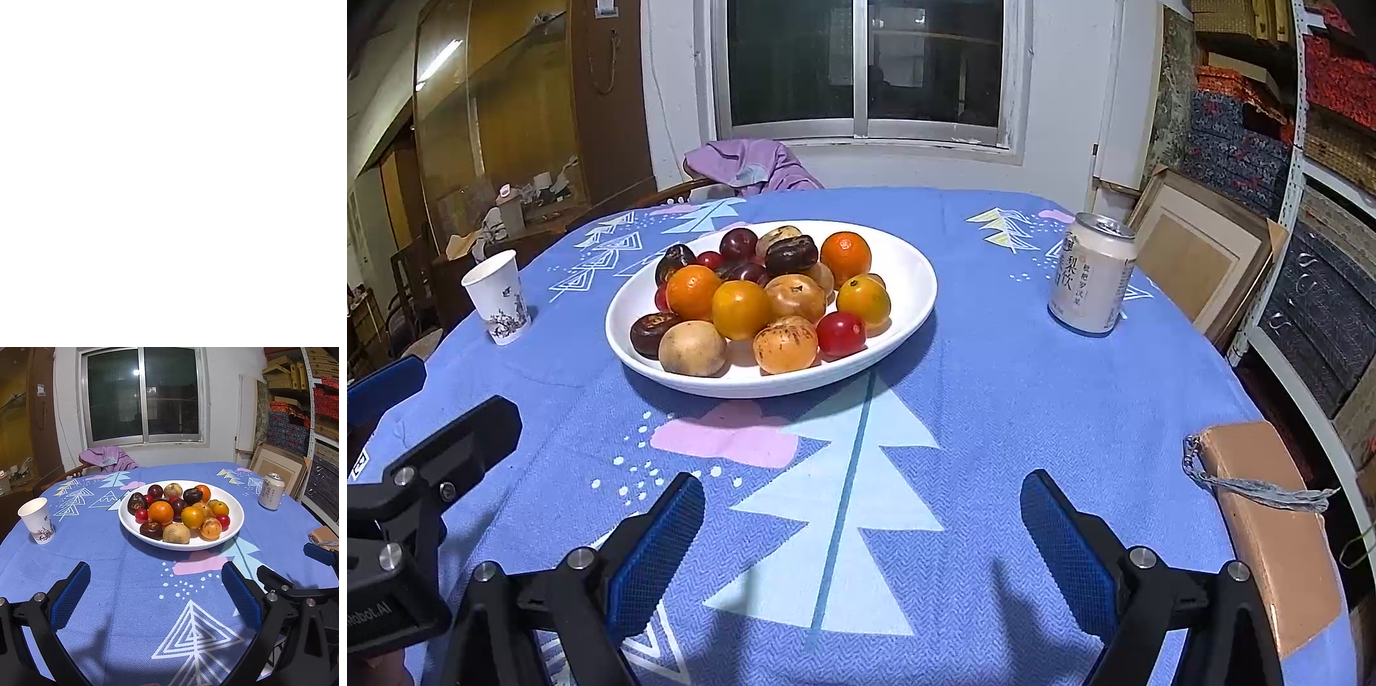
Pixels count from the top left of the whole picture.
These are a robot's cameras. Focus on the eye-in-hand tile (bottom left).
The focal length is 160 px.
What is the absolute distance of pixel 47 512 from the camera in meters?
0.256

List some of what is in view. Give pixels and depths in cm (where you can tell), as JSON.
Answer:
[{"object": "white plate", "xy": [237, 513], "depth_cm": 31.2}, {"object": "fruits", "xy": [179, 510]}, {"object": "big orange", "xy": [160, 511], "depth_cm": 27.8}, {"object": "yellow-orange fruit", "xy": [192, 517], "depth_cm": 25.8}, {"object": "dark brown fruit", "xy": [151, 529], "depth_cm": 26.0}]

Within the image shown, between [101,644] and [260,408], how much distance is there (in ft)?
6.275

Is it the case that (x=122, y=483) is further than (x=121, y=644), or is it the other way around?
(x=122, y=483)

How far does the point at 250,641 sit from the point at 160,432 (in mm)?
1567

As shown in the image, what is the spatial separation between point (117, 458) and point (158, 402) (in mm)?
722

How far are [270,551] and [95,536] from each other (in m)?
0.340

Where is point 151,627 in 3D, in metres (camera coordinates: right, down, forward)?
(-0.019, 0.131, 0.157)

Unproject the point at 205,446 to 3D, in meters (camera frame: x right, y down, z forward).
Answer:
(0.347, -0.659, 1.399)

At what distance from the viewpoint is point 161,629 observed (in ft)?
0.507

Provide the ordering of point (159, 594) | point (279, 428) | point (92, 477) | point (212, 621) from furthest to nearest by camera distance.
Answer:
point (279, 428), point (92, 477), point (159, 594), point (212, 621)

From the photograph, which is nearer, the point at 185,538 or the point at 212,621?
the point at 212,621

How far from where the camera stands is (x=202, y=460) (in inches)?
57.25

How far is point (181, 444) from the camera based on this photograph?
138.0cm

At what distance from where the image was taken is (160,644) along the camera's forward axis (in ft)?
0.457

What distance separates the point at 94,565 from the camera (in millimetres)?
230

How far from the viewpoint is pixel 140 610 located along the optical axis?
17.6cm

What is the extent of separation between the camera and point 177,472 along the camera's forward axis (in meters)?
0.571
